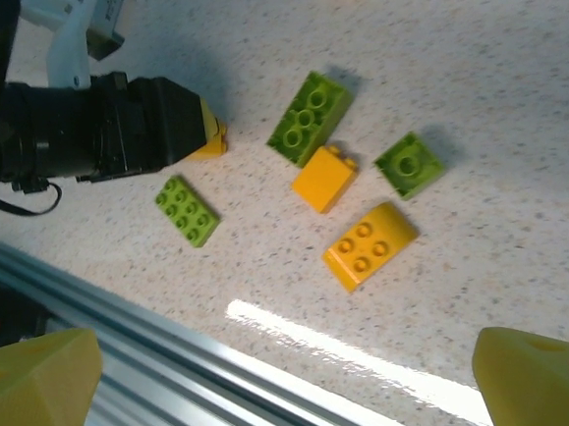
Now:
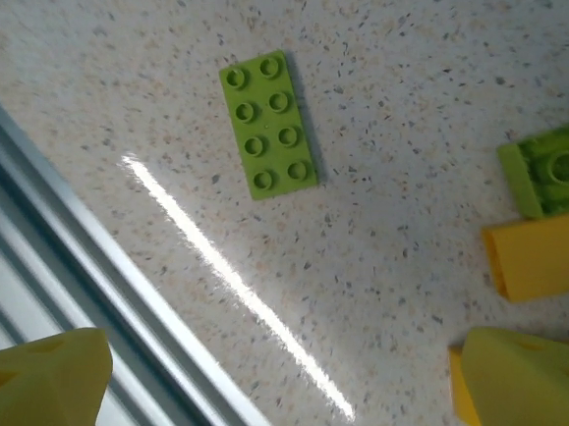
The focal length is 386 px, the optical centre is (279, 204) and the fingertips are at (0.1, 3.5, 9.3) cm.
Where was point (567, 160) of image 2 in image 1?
[290, 135]
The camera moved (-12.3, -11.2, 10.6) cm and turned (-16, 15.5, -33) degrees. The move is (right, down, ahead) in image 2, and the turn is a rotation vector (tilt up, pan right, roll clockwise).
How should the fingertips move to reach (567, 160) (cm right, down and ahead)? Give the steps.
Same point in image 1: (290, 135)
Lens distortion: small
Without the rotation = (290, 135) rotated by (16, -15.5, 33) degrees = (259, 7)
Disparity in x = 259 - 567 = -308 px
Pixels from centre = 259 - 279 = -20 px
Depth = (focal length * move right - pixels from centre * move ahead) / disparity = (386 * (-12.3) - (-20) * 10.6) / (-308) = (-4747.8 - (-212)) / (-308) = -4535.8 / (-308) = 14.7 cm
Right of the camera = (x - centre x) * depth / focal length = (567 - 279) * 14.7 / 386 = 11.0 cm
Down from the camera = (y - centre y) * depth / focal length = (160 - 204) * 14.7 / 386 = -1.7 cm
Offset = (right, down, depth) - fingertips = (11.0, -1.7, 14.7) - (0.1, 3.5, 9.3) = (10.9, -5.2, 5.4) cm
Between the fingers? no
